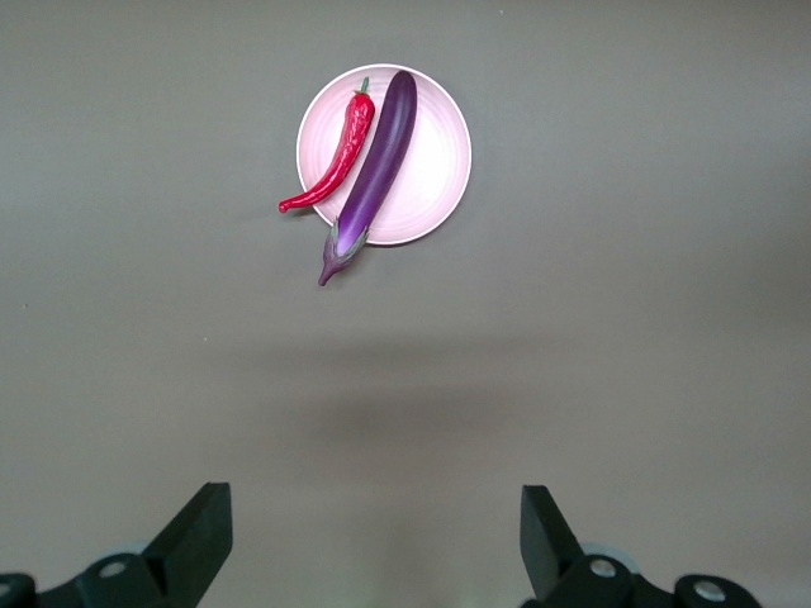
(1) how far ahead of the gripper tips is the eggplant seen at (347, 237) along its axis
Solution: 38.4 centimetres
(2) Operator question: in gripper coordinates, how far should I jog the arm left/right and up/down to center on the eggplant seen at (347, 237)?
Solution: left: 5.8 centimetres / up: 10.8 centimetres
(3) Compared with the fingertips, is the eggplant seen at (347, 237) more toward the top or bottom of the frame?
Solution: top
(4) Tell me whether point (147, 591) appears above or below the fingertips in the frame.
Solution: below
